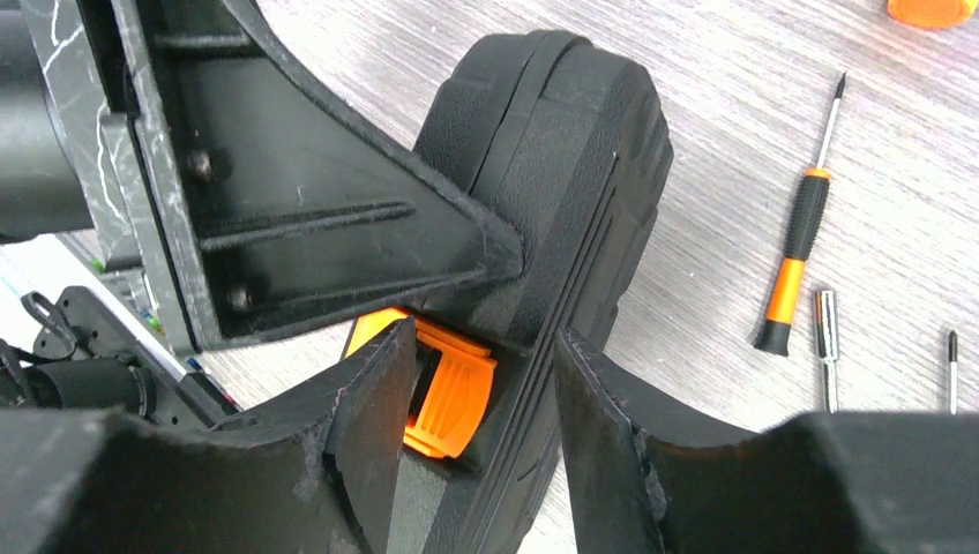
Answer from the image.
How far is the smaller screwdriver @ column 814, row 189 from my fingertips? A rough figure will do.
20 cm
